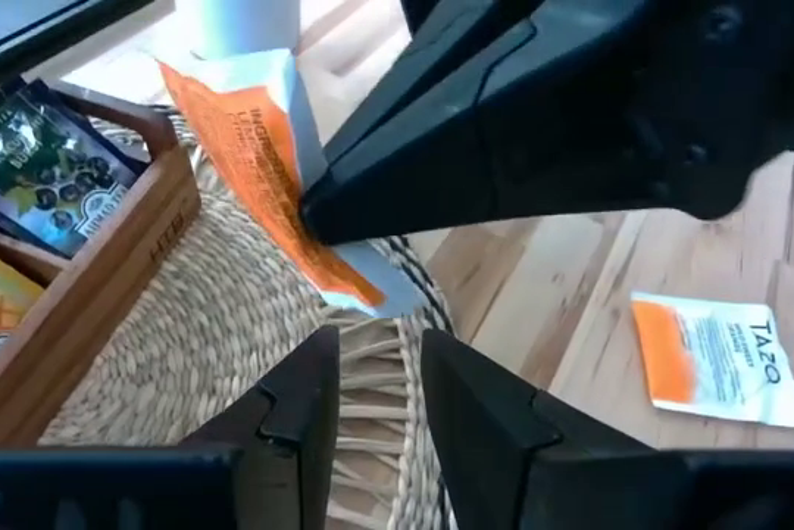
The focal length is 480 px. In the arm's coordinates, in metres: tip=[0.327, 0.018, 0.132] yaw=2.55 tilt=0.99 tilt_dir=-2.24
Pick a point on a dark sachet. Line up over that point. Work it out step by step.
Dark sachet: pixel (21, 161)
Spot straight below the gripper: (339, 478)
Error right in the picture ~ -0.148 m
Error up in the picture ~ 0.113 m
Picture right, in the arm's axes = (cos(yaw), sin(yaw)) = (cos(2.55), sin(2.55)) = (-0.830, 0.558)
Picture up, in the arm's axes = (-sin(yaw), cos(yaw)) = (-0.558, -0.830)
Move = error right * picture right + error up * picture up = -0.148 * (-0.830, 0.558) + 0.113 * (-0.558, -0.830) = (0.060, -0.176) m
New position = tip + move = (0.327, 0.018) + (0.060, -0.176) = (0.387, -0.158) m
Distance to move = sqrt(0.060**2 + (-0.176)**2) = 0.186 m
Lined up before the move (within 0.02 m)? 0.186 >= 0.02, so no
